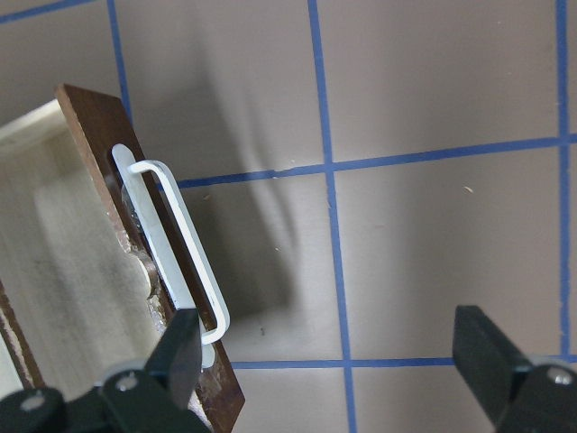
**Question:** Is point (137, 202) more in the foreground than point (325, 309)?
**Answer:** yes

**Question:** In terms of distance from the camera, does point (366, 332) exceed point (86, 408)?
**Answer:** yes

**Question:** How much farther than point (554, 388) is point (77, 307) from the camera (centimeters)? Just the number.
**Answer:** 31.6

**Question:** Quick one: depth of point (45, 351) (centimeters)? Just the number.
**Answer:** 41.9

